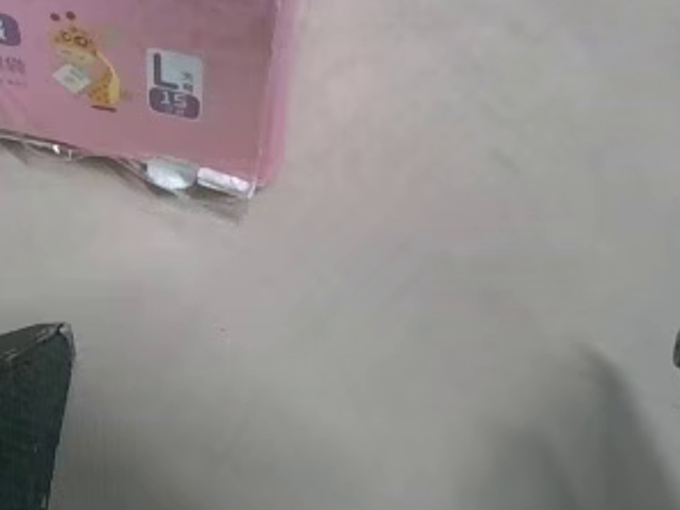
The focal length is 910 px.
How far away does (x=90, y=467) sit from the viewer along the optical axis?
0.317 feet

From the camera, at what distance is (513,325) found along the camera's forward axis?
121mm

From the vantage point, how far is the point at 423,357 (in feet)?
0.381

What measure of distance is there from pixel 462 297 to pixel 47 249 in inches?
2.14

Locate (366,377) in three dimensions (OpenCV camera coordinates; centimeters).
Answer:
(0.3, 1.5, 11.3)

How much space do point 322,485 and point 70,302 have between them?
0.038m

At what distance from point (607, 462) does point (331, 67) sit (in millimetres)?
71

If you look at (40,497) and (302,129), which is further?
(302,129)

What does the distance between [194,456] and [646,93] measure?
0.098 metres

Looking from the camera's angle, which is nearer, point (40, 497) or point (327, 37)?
point (40, 497)

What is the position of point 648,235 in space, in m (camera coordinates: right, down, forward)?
(0.045, -0.003, 0.135)

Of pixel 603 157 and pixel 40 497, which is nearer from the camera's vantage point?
pixel 40 497

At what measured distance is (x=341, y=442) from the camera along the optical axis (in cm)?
10.7

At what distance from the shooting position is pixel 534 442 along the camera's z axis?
0.112 metres

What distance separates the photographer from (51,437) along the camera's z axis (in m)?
0.096

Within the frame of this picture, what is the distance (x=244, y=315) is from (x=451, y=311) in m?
0.028

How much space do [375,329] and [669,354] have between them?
4.0 centimetres

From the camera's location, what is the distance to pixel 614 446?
0.114 m

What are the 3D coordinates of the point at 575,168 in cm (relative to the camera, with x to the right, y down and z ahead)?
(3.5, -1.3, 14.0)

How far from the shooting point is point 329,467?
105 mm

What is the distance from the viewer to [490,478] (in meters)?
0.108
